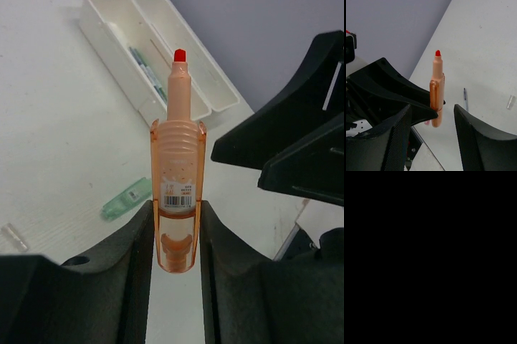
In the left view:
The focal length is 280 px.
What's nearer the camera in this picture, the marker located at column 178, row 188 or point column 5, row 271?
point column 5, row 271
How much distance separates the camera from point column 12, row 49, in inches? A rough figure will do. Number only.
16
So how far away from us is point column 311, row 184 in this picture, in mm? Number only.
124
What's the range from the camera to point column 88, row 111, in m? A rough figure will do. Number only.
0.42
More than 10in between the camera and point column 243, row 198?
yes
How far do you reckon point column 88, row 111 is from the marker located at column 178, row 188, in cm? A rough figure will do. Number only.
33
